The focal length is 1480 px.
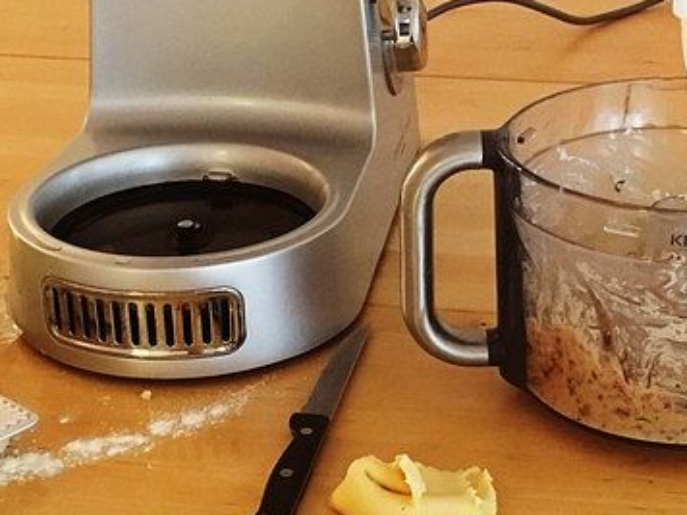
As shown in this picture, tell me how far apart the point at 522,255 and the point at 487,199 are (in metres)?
0.30

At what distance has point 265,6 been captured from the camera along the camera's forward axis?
0.93 m

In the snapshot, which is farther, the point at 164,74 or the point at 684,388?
the point at 164,74

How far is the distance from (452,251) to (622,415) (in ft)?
0.85

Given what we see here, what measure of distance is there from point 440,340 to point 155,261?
0.16 metres

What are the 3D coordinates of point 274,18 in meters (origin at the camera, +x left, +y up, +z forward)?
(0.04, 0.15, 0.93)

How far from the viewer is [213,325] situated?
0.81 metres

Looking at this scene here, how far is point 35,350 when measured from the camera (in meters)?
0.86

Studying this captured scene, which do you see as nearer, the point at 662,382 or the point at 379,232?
the point at 662,382

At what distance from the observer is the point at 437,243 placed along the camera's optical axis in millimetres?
980

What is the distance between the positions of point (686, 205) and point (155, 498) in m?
0.30

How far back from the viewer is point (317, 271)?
0.83m

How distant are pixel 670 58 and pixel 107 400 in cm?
64

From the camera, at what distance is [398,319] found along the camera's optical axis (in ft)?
2.91

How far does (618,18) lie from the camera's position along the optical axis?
1.35 metres

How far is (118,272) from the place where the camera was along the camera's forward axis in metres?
0.79

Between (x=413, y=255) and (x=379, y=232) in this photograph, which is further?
(x=379, y=232)

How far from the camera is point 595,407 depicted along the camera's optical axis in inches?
29.2

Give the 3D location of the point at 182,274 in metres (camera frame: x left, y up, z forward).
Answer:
(0.08, -0.01, 0.79)

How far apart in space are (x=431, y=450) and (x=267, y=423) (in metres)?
0.09

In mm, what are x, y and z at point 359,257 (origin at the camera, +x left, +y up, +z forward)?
(-10, 0, 874)
